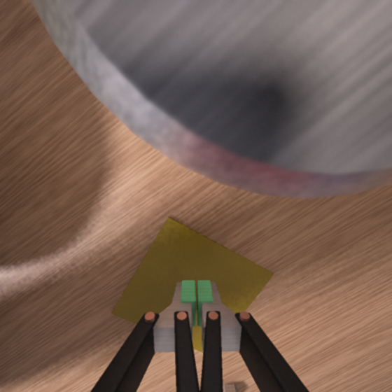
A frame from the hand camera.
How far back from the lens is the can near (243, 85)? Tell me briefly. Its depth is about 2.0 centimetres.
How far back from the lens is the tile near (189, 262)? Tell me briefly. Its depth is about 14.6 centimetres.
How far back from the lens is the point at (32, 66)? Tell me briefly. Its depth is about 11.3 centimetres.
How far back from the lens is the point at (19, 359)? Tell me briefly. Its depth is about 16.5 centimetres.
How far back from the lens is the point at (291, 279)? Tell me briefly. Its depth is about 15.6 centimetres.
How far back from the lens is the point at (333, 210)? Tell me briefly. Its depth is about 14.2 centimetres.
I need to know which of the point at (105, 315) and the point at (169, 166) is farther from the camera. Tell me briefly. the point at (105, 315)
